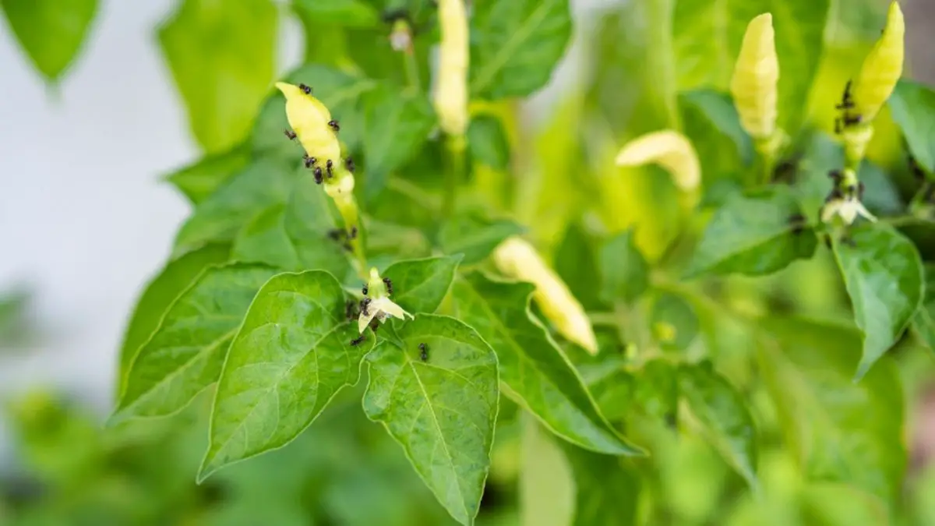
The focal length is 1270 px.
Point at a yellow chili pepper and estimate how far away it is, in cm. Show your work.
Location: (756, 79)
Endpoints: (756, 139), (759, 15)
Size in the image = sqrt((759 - 756)**2 + (139 - 15)**2) = 124 px
Real size ~ 2.6 cm
Depth = focal length * real size / size in the image = 1270 * 2.6 / 124 = 26.6 cm
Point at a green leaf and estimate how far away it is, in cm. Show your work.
Location: (282, 368)
Endpoints: (204, 478), (336, 280)
Size in the image = sqrt((336 - 204)**2 + (478 - 280)**2) = 238 px
Real size ~ 4.3 cm
Depth = focal length * real size / size in the image = 1270 * 4.3 / 238 = 22.9 cm
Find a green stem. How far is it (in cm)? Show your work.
Location: (453, 173)
Endpoints: (448, 217), (458, 135)
Size in the image = sqrt((458 - 448)**2 + (217 - 135)**2) = 83 px
Real size ~ 2.0 cm
Depth = focal length * real size / size in the image = 1270 * 2.0 / 83 = 30.6 cm
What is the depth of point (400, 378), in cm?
23.2
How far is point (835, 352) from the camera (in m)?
0.327
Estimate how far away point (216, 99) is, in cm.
38.5
